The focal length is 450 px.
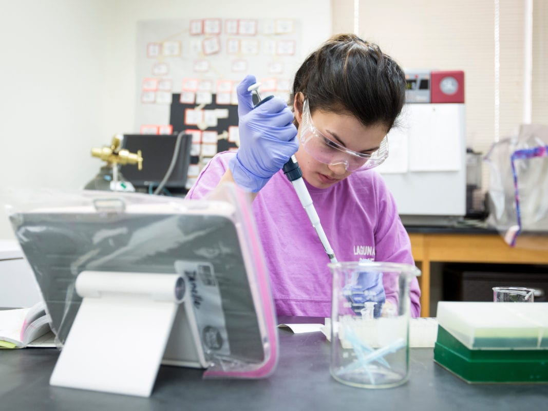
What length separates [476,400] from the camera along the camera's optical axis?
475mm

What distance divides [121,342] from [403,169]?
72.3 inches

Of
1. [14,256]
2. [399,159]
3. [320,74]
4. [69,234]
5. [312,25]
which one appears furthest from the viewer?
[312,25]

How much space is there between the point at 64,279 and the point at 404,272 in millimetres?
420

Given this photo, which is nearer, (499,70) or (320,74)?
(320,74)

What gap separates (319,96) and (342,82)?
7cm

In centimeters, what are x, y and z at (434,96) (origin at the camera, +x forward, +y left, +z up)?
(214, -77, 52)

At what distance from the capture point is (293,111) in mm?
1205

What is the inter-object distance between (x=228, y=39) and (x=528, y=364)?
8.11 feet

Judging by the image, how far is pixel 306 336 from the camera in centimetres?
72

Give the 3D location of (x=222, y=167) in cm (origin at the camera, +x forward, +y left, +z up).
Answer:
(116, 13, 10)

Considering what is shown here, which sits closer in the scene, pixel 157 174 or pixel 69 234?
pixel 69 234

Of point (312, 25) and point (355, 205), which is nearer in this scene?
point (355, 205)

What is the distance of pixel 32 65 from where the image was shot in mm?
1995

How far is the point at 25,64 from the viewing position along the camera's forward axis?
1.95 metres

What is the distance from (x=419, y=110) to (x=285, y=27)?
968mm

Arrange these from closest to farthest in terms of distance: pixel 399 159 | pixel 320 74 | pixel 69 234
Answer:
pixel 69 234 → pixel 320 74 → pixel 399 159

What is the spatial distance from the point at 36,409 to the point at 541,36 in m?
3.07

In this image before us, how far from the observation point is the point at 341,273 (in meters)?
0.55

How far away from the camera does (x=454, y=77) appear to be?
211cm

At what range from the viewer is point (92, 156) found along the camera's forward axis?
7.71ft

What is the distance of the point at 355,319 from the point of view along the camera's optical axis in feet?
1.86

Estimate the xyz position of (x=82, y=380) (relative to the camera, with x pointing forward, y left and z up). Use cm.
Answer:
(50, 21, -19)
